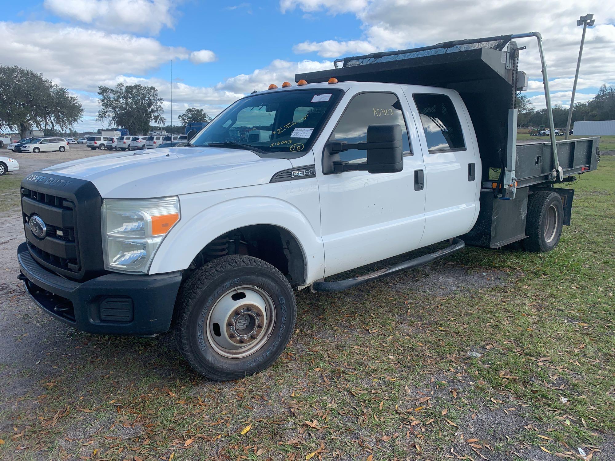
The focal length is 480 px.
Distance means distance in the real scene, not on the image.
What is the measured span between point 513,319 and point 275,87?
316 cm

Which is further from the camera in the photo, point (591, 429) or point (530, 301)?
point (530, 301)

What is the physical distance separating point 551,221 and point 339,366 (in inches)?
175

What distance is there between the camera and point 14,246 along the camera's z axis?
23.5 ft

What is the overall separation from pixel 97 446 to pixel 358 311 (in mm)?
2595

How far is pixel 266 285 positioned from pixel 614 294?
376cm

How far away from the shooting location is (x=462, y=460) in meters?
2.54

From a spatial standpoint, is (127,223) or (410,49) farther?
(410,49)

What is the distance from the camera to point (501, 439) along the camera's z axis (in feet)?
8.94

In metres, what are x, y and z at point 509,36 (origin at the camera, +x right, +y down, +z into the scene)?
(2.08, -2.01, 4.93)

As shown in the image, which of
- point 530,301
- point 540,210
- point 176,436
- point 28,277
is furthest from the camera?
point 540,210

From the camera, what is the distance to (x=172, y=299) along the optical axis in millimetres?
2928

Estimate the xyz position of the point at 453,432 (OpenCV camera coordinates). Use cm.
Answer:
(85, 117, 278)

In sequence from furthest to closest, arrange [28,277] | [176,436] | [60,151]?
[60,151] > [28,277] > [176,436]

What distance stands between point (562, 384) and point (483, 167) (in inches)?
108

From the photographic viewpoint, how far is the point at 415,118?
14.7ft

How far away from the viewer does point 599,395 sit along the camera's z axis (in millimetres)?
3107

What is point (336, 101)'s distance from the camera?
152 inches

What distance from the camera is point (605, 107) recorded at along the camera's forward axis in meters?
71.3

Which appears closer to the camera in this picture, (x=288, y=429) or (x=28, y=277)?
(x=288, y=429)

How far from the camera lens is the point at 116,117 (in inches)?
3056

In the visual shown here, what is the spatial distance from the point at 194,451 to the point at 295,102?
2.81 metres

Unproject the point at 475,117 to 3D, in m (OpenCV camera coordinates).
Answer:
(1.88, -1.27, 5.35)
